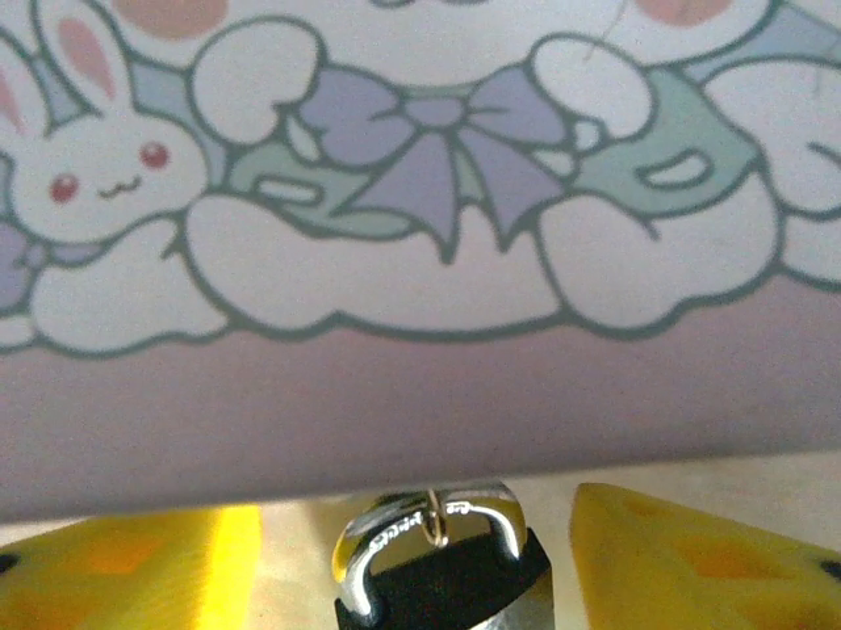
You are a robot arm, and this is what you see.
Query: how far left right up down to get on the padlock located at (486,580)
(in cm) A rough figure will do.
Result: right 1 cm, down 1 cm
Query: how far away is the padlock located at (486,580) from the camera in this shot
A) 9 cm
B) 6 cm
C) 15 cm
D) 23 cm
Result: A
